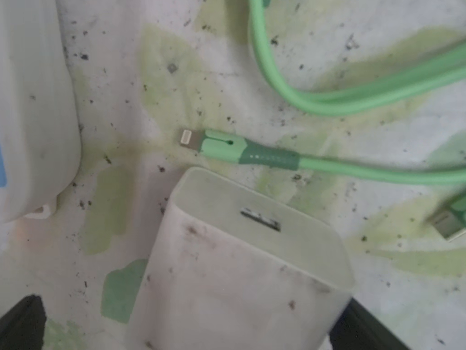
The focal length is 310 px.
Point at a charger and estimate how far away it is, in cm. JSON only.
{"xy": [234, 288], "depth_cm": 8.4}
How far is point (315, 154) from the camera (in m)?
0.100
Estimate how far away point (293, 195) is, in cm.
10.5
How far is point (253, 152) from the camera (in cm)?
10.0
